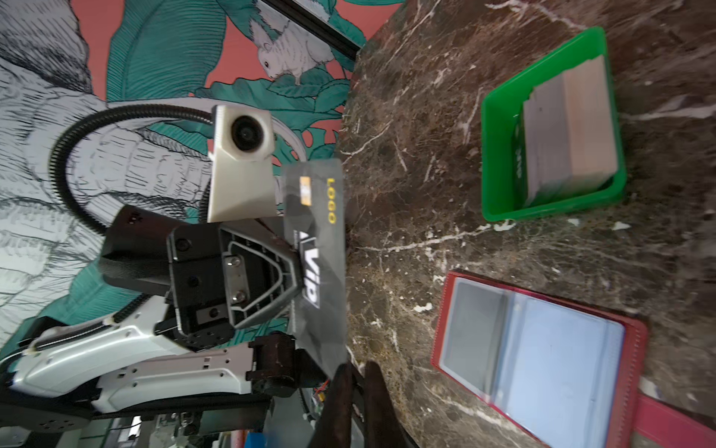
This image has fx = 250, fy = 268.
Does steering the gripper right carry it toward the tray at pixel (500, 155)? yes
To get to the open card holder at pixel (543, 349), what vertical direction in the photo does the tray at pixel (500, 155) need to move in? down
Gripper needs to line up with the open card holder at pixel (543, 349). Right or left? right
